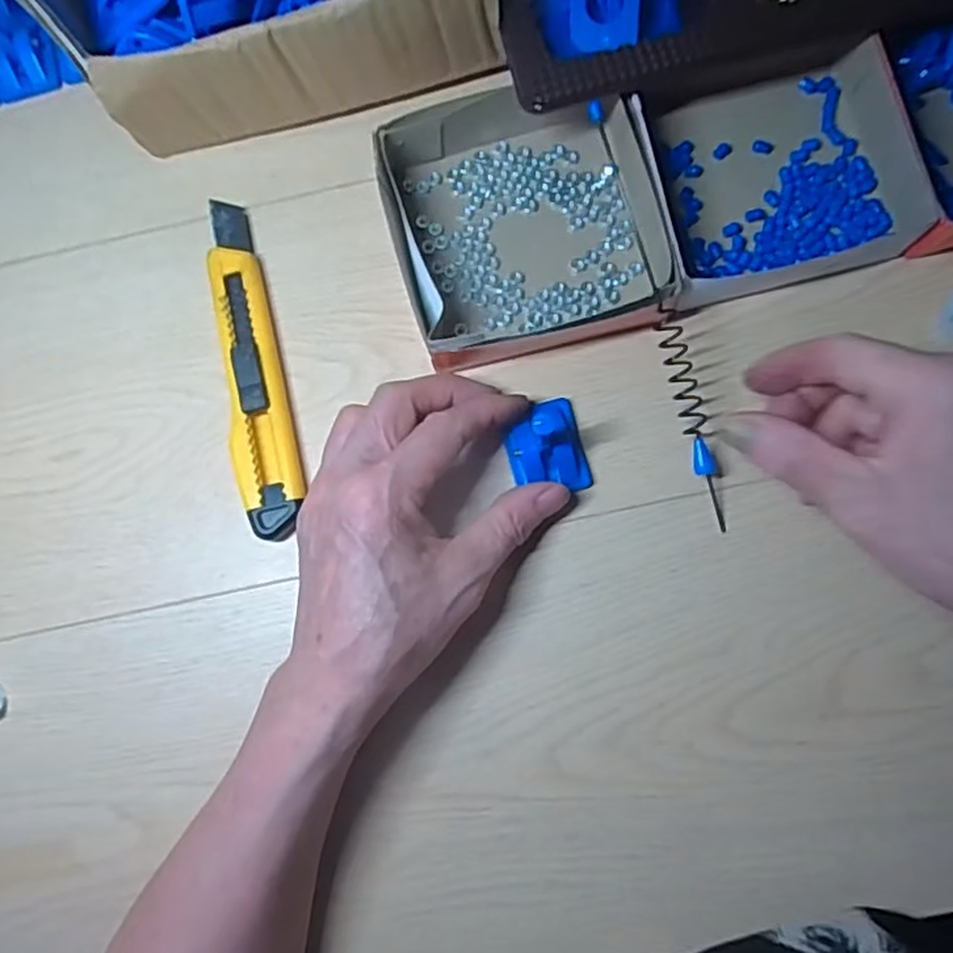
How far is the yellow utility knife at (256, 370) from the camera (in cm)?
36.2
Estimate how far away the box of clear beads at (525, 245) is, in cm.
35.1
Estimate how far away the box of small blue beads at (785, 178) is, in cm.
35.0
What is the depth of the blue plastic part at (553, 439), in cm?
34.3
